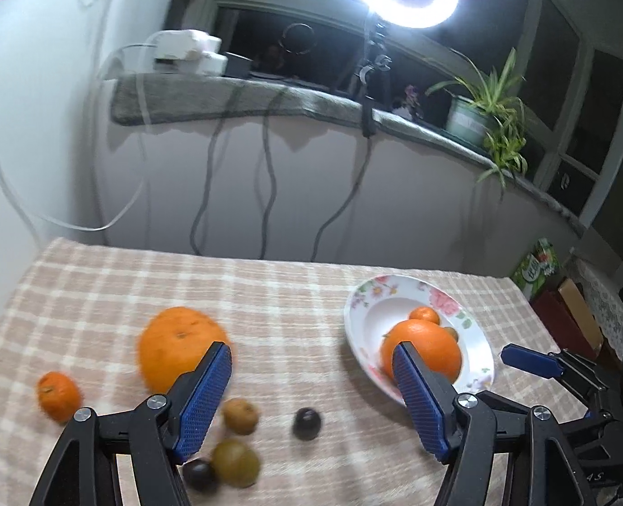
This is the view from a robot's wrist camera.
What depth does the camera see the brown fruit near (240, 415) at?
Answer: 160 millimeters or so.
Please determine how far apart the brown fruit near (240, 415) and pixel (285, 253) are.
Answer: Just about 420 millimeters.
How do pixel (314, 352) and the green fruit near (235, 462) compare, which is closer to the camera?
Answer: The green fruit near (235, 462) is nearer.
